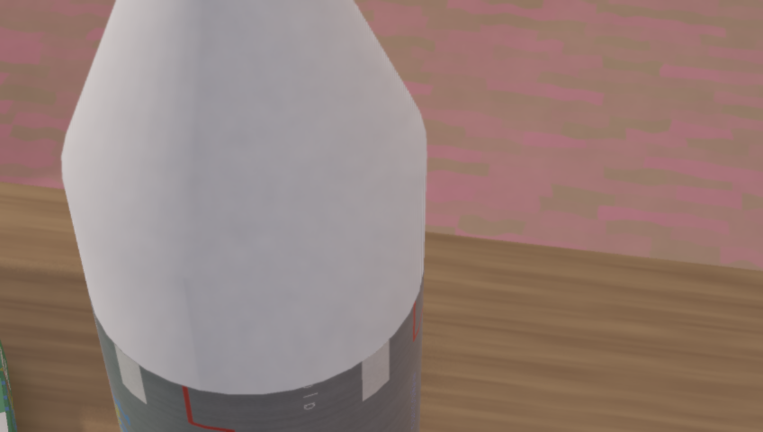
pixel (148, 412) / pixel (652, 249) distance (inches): 53.9
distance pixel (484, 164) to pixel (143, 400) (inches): 56.5
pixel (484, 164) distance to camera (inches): 68.5
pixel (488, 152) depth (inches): 69.0
